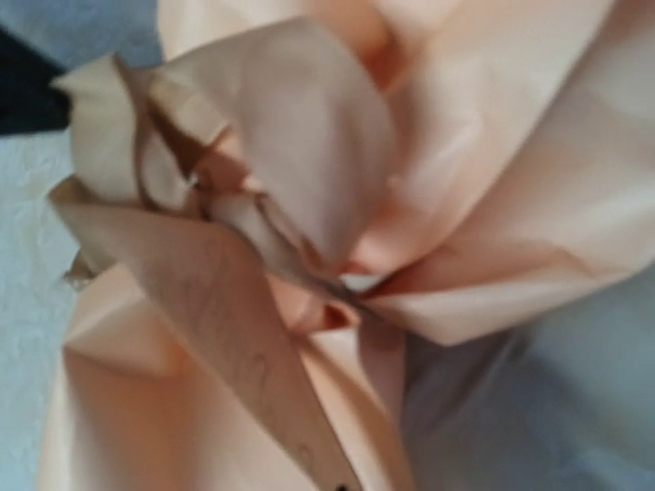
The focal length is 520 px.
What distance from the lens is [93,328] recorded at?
4.19 inches

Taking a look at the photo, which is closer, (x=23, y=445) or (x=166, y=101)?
(x=166, y=101)

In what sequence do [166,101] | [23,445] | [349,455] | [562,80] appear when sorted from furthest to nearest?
1. [23,445]
2. [166,101]
3. [349,455]
4. [562,80]

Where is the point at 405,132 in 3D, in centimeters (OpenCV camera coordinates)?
(1.6, -2.1, 9.7)

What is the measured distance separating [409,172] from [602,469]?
0.095 meters

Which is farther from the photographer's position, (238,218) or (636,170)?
(238,218)

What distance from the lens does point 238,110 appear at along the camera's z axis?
3.43 inches

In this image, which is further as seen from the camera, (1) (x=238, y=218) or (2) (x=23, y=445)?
(2) (x=23, y=445)

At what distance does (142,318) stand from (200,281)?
0.076 feet

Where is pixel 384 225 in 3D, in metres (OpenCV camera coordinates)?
(0.012, -0.004, 0.103)

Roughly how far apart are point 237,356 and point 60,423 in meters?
0.048

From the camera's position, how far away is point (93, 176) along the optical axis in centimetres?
12.7

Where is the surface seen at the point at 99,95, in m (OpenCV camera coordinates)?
(-0.060, -0.041, 0.132)

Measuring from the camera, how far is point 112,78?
0.128 metres

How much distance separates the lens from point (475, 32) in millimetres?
91

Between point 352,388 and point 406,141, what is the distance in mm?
49

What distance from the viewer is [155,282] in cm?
9.0

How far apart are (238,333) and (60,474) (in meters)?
0.056

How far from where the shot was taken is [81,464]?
104mm

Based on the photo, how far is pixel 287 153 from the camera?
0.087m

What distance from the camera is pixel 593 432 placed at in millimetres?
124

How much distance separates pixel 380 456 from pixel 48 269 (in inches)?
7.29

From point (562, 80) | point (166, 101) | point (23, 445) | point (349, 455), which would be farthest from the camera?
point (23, 445)
